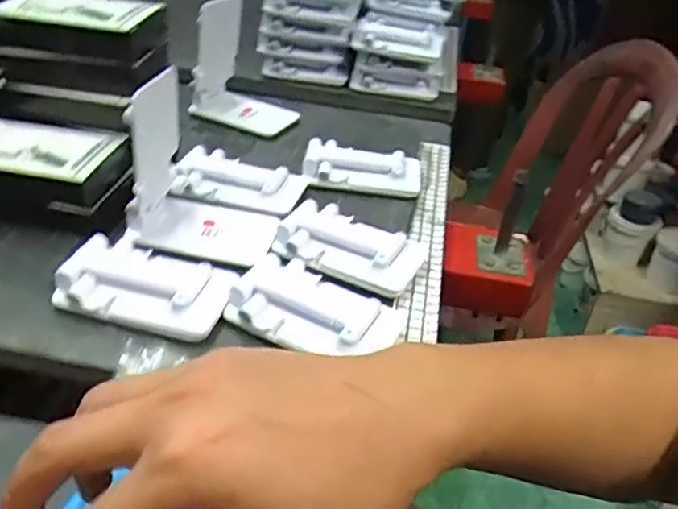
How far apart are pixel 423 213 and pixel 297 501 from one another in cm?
37.0

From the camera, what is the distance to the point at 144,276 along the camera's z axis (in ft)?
1.34

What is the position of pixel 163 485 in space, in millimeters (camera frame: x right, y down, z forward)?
(-58, 76, 200)

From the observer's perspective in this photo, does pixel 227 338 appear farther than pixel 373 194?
No

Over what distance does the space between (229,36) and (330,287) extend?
35.6cm

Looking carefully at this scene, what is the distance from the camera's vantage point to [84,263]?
1.328 feet

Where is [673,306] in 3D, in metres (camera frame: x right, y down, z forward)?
(0.816, 0.127, 1.484)

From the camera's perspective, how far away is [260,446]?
0.21 meters

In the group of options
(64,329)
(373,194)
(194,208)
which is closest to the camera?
(64,329)

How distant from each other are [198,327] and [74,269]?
0.10m

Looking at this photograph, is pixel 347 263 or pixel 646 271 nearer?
pixel 347 263

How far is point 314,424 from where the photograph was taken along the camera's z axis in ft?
0.71

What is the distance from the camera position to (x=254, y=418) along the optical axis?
213mm

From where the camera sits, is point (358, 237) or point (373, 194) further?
point (373, 194)

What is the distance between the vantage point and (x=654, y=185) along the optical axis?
66.85 inches

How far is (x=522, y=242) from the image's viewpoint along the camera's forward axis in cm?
55.7

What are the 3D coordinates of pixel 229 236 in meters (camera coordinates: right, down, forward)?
(-0.084, -0.014, 0.467)

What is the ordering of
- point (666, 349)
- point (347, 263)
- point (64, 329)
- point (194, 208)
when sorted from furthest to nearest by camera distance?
point (194, 208), point (347, 263), point (64, 329), point (666, 349)

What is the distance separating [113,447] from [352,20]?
0.69m

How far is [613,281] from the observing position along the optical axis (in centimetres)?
148.4

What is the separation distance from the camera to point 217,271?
42.2cm

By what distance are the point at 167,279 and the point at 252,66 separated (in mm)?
472

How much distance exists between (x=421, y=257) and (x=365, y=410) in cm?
26.1
